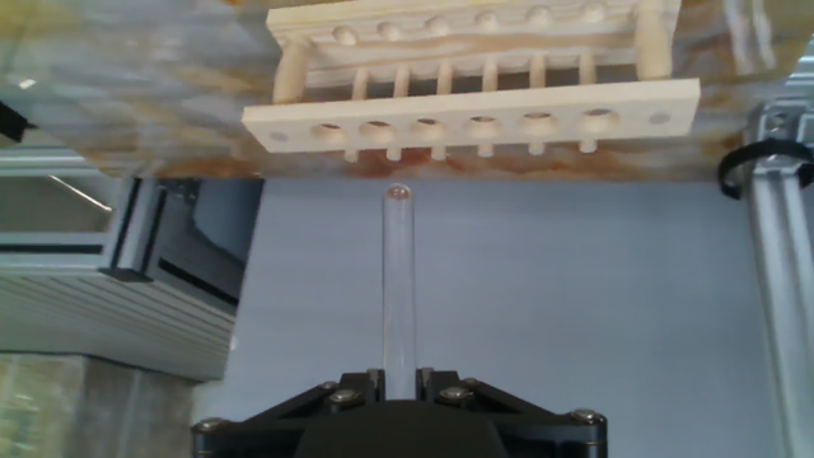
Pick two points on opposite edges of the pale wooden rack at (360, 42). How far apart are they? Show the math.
True span ≈ 22.7 cm
Edge pixels: (275, 80), (697, 80)
Span in pixels = 697 - 275 = 422 px
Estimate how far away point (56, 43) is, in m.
0.41
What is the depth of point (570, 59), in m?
0.36
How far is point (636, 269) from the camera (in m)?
0.65
